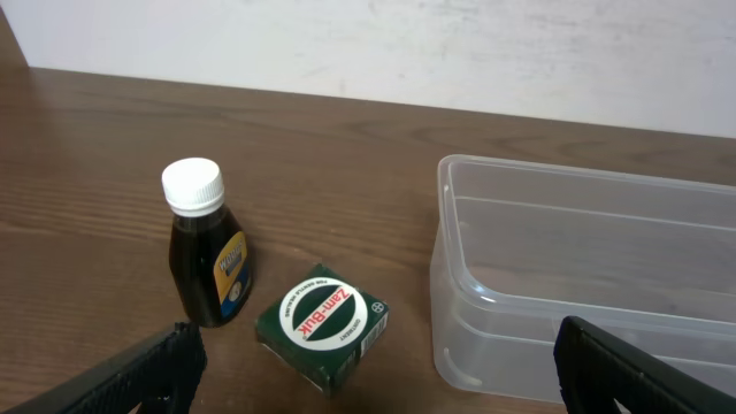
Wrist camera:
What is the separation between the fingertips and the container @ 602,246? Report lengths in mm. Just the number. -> 295
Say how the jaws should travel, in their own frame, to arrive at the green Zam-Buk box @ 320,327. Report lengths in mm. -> left 31 / down 96 / forward 104
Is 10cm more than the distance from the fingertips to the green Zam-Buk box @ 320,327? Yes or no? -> No.
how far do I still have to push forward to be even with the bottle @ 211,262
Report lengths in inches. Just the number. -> 4.4
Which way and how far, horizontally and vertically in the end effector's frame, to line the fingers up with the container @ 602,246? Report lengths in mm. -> right 196 / down 96
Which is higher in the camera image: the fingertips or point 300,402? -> The fingertips.
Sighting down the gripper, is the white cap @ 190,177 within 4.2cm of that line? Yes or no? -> No.
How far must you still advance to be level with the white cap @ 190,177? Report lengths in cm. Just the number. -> 11.7
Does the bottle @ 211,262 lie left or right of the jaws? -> left
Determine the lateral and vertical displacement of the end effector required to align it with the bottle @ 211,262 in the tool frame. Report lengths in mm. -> left 94 / down 54
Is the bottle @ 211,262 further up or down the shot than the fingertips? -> Up.
